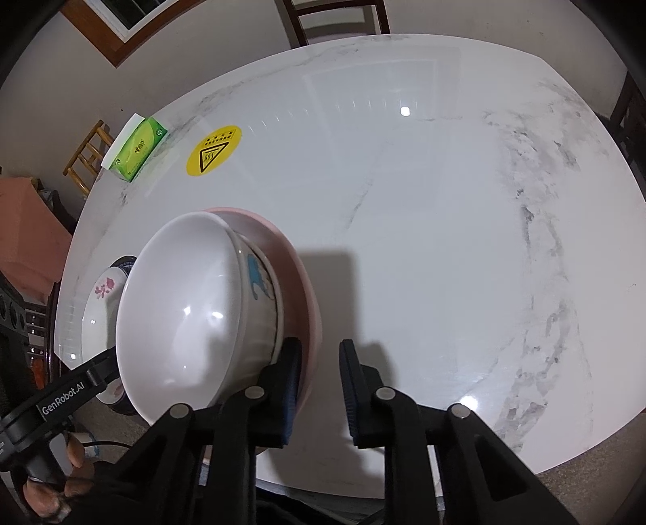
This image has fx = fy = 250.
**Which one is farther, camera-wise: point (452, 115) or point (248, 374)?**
Point (452, 115).

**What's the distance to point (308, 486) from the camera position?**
5.9 inches.

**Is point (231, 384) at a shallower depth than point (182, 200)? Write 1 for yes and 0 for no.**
1

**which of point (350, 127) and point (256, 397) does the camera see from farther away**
Point (350, 127).

